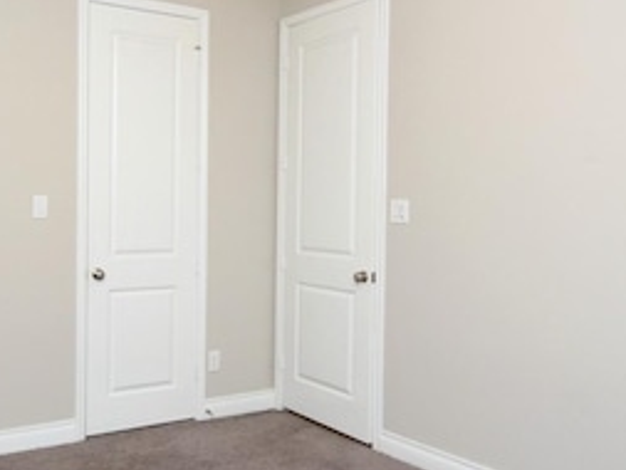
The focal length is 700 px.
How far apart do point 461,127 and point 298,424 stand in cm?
191

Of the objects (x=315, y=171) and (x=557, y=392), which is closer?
(x=557, y=392)

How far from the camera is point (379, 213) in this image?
12.2ft

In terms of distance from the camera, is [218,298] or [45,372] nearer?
[45,372]

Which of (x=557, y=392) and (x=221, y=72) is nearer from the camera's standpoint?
(x=557, y=392)

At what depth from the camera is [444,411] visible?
11.3ft

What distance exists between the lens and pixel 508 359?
3.19m

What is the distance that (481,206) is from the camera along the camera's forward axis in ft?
10.8

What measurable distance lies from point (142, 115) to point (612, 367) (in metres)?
2.54

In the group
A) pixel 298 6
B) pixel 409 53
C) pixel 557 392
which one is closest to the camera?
pixel 557 392

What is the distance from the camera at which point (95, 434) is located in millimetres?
3675

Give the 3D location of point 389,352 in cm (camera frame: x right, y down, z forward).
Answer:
(36, 59, 368)

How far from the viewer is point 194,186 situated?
13.2 ft

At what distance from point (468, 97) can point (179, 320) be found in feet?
6.42

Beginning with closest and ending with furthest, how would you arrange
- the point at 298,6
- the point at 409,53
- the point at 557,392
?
the point at 557,392, the point at 409,53, the point at 298,6

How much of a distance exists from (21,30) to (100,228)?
1097 millimetres

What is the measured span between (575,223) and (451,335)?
78cm

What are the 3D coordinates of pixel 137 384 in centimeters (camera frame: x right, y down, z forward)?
(-99, 83, 383)

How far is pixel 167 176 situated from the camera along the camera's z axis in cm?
391

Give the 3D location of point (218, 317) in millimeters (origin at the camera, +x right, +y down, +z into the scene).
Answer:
(-581, 489, 4156)

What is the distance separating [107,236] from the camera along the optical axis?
12.1 ft

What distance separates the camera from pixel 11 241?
3.35m

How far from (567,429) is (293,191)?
1969 mm
